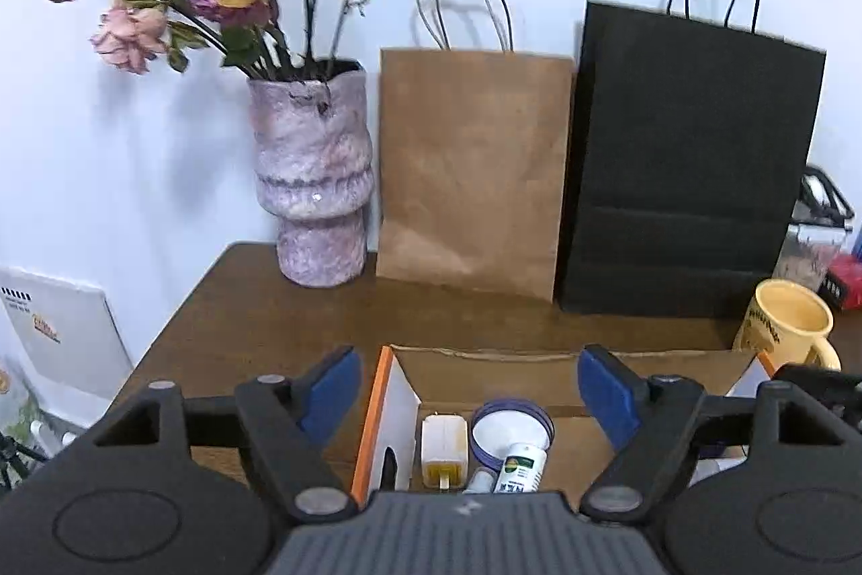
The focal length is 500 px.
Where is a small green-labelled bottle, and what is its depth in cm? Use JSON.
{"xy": [522, 465], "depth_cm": 32.1}
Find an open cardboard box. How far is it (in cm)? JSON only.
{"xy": [527, 371], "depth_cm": 39.7}
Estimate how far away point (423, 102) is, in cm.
52.4
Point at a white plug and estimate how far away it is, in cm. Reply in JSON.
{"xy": [445, 448], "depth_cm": 33.3}
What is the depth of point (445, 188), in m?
0.55
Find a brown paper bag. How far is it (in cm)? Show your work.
Position in the image: (473, 166)
Endpoints: (380, 123), (567, 140)
Apparent size = √((567 − 380)² + (140 − 123)²) = 188 px
True size ≈ 20.6 cm
Depth = focal length × true size ÷ apparent size = 500 × 20.6 ÷ 188 = 54.8 cm
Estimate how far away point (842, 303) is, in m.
0.54
